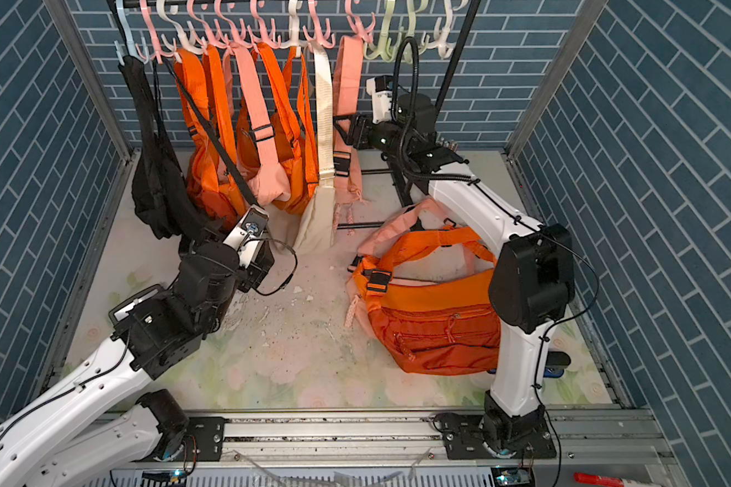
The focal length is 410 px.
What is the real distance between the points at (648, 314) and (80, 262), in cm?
126.5
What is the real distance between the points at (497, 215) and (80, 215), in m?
0.958
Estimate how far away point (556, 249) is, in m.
0.527
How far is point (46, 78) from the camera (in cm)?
89.8
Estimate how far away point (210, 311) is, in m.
0.527
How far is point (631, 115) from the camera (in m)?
0.824
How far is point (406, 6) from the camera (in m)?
0.715
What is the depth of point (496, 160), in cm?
123.8
